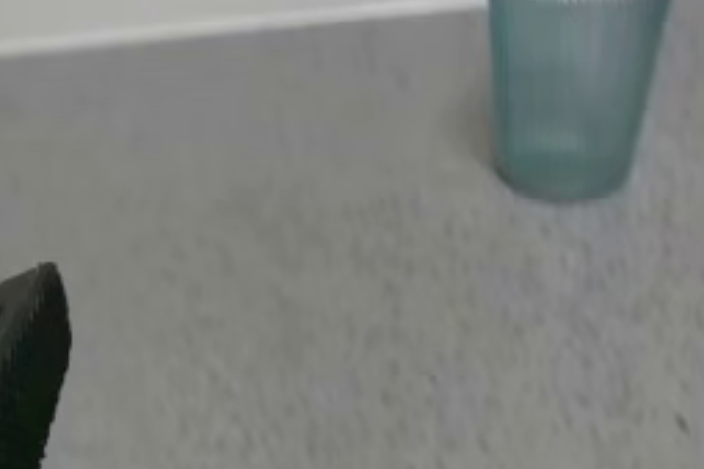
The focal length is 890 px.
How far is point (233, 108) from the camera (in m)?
0.56
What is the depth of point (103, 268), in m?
0.46
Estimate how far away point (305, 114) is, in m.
0.55
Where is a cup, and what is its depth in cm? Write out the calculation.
Pixel: (578, 59)
Edges: (492, 67), (655, 67)
Span in the image = 655 − 492 = 163 px
True span ≈ 7.4 cm
Depth = focal length × true span / span in the image = 890 × 7.4 / 163 = 40.4 cm
